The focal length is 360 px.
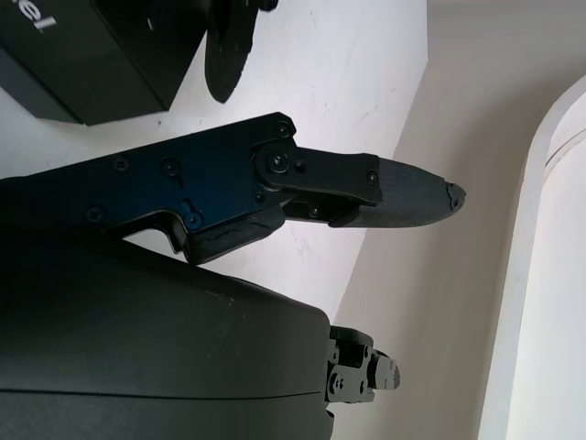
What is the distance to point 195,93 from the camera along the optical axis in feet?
0.835

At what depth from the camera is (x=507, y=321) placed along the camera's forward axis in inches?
25.31

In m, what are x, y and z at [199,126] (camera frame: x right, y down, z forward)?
(-0.075, -0.069, 0.264)

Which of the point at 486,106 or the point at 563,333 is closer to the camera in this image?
the point at 563,333

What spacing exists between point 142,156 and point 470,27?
113.3 cm

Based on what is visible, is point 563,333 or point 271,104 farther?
point 563,333

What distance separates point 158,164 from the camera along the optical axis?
76 millimetres

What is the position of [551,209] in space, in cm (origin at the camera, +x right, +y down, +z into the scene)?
(55.9, -2.5, 79.5)

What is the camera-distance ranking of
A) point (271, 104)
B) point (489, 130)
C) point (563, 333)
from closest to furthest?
point (271, 104), point (563, 333), point (489, 130)

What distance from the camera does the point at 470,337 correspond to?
79.4cm

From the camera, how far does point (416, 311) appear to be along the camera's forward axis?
84.0cm

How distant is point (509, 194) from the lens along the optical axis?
84.8 centimetres

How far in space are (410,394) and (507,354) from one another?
0.835ft

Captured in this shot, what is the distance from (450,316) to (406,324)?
0.330ft

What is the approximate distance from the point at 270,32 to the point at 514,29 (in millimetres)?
913

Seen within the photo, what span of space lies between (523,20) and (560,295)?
2.315 ft

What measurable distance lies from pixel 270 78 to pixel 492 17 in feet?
3.021

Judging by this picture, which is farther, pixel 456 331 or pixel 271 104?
pixel 456 331

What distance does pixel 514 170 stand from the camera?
0.858 metres

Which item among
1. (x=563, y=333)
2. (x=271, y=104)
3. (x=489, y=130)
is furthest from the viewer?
(x=489, y=130)

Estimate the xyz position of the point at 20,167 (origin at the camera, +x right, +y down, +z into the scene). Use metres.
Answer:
(-0.131, -0.025, 0.166)

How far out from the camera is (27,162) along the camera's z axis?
16.8cm

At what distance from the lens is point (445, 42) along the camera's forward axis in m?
0.969
